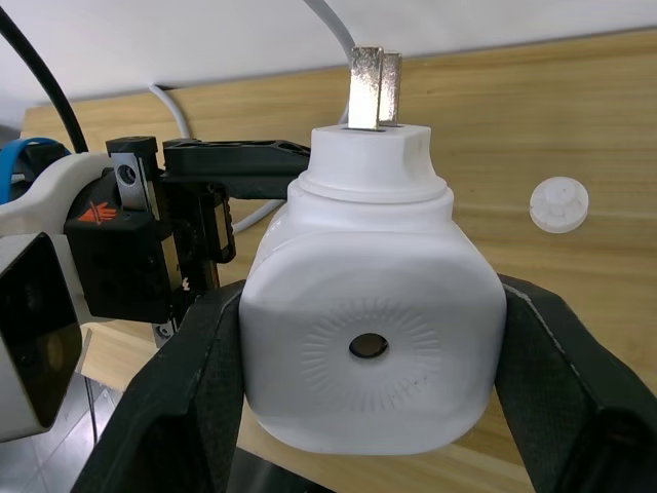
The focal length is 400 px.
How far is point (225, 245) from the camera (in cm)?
16.0
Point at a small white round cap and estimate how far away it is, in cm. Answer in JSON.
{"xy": [558, 203], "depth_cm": 21.6}
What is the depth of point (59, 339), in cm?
11.3
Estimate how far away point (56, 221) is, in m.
0.121
